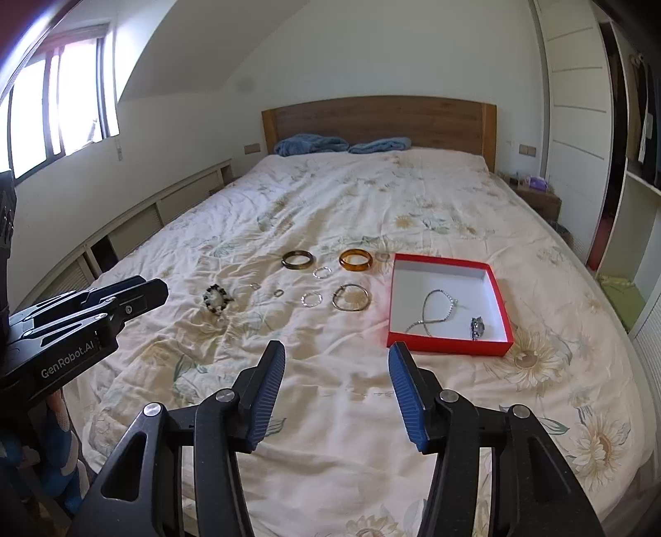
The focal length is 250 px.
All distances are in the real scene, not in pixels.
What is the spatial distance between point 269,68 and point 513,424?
2.42 metres

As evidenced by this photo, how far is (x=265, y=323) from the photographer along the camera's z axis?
44.9cm

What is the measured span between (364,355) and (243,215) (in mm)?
779

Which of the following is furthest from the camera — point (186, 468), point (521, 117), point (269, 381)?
point (521, 117)

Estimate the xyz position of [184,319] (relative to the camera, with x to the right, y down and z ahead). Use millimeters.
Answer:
(-295, 74, 426)

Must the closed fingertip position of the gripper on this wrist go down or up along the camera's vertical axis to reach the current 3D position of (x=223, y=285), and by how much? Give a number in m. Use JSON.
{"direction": "up", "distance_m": 0.028}

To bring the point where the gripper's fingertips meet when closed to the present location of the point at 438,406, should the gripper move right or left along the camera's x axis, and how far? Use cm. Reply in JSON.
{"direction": "right", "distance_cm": 3.1}

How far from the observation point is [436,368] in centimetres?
33.2

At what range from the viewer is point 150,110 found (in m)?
1.10

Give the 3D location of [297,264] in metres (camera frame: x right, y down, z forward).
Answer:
(-0.090, -0.038, 0.580)

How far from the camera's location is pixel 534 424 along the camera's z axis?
2.08 inches

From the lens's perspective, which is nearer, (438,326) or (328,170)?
(438,326)

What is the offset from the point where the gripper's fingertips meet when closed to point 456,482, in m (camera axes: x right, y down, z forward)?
(0.027, 0.010, -0.089)

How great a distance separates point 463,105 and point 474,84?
232mm

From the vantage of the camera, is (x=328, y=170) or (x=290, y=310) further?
(x=328, y=170)

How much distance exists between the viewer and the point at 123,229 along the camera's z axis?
1.19 meters

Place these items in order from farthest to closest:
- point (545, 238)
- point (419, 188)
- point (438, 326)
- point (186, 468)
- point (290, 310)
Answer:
point (419, 188) > point (545, 238) > point (290, 310) > point (438, 326) > point (186, 468)

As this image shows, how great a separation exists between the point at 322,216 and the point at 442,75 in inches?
64.02

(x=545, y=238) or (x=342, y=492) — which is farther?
(x=545, y=238)

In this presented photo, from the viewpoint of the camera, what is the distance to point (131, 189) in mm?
1178

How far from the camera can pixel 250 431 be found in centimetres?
6.1

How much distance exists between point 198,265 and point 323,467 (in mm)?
571

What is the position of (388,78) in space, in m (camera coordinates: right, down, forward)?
(0.387, -1.506, 1.421)

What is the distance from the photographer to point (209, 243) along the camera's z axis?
763 mm

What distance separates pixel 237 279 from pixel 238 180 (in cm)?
124.0

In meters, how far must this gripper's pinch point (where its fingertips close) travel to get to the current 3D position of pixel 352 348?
0.27

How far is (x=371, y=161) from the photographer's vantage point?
1339 millimetres
